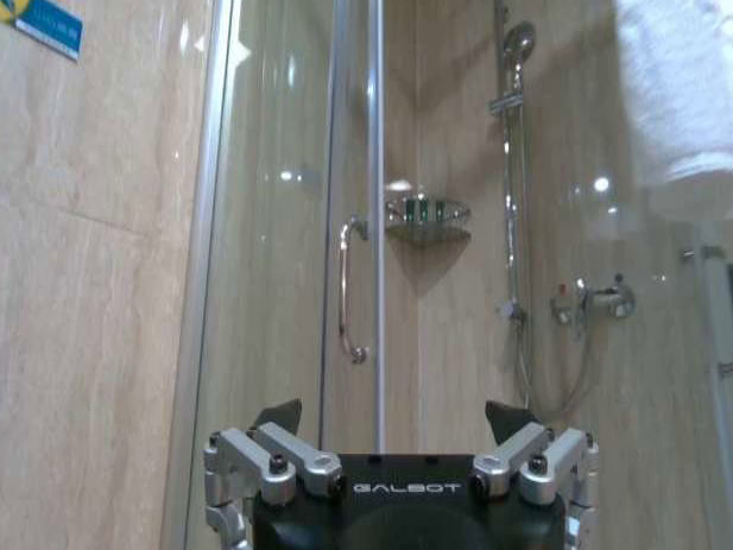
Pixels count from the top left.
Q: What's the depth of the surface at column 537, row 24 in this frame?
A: It's 117.5 cm away.
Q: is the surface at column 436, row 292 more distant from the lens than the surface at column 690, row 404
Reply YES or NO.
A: YES
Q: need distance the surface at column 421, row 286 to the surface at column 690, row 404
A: The distance is about 73.7 cm.
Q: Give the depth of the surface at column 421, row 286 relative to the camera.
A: I'd say 131.6 cm.
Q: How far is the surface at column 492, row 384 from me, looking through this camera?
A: About 109.3 cm.
